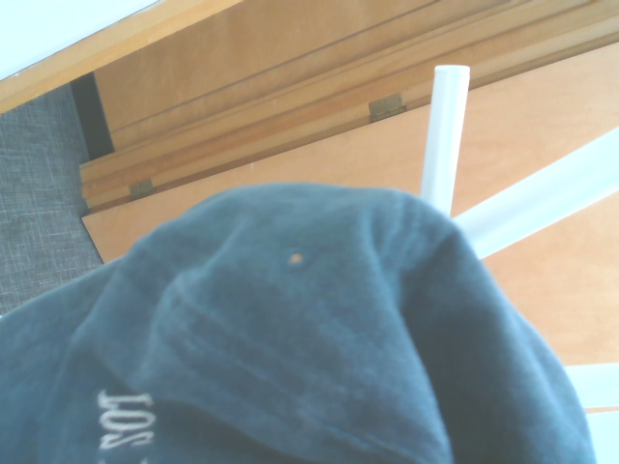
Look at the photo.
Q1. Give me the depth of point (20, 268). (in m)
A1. 1.81 m

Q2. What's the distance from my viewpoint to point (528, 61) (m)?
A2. 1.40 m

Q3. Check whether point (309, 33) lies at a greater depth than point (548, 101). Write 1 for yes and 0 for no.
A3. 1

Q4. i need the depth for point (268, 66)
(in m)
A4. 1.72 m

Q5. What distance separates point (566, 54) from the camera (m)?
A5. 1.37 m

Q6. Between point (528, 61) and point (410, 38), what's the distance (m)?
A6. 0.30 m

